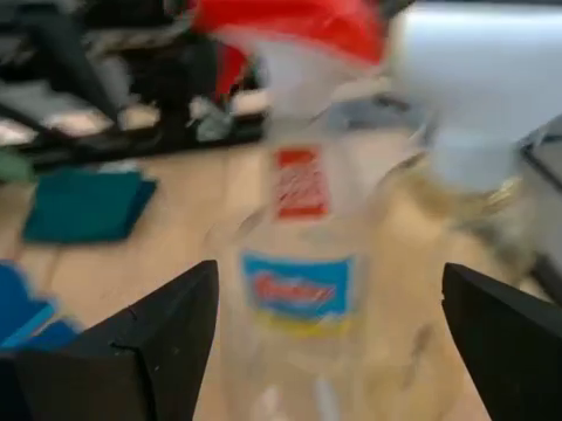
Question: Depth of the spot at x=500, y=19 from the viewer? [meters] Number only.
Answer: 0.106

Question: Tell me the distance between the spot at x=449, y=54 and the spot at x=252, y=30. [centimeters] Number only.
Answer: 9.2

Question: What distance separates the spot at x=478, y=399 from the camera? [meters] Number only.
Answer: 0.284

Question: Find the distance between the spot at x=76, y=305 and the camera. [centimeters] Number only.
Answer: 39.0

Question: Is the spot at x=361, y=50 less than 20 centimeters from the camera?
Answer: Yes

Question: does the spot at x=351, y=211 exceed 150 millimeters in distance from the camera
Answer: Yes

